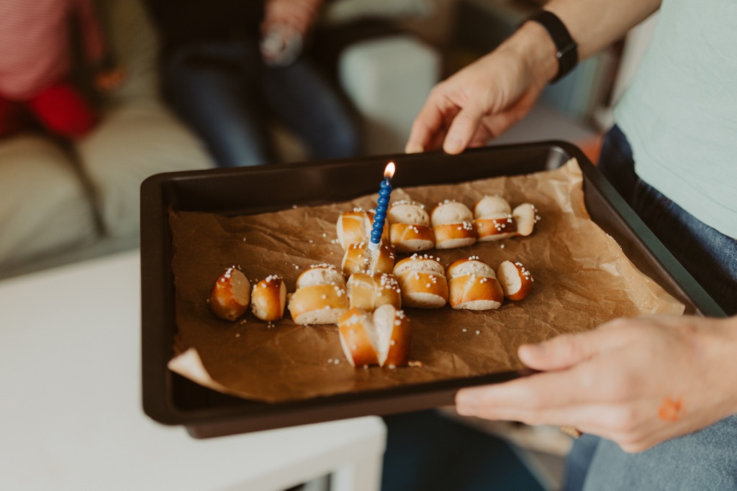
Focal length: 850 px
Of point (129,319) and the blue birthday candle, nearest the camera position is the blue birthday candle.
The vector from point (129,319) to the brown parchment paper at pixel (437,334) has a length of 314 mm.
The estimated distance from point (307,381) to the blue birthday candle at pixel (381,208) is 138 mm.
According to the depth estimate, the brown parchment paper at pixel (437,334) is 631 mm from the camera.
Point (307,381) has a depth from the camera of 576 mm.
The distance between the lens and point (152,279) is 602 mm.
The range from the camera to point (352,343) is 587 mm.
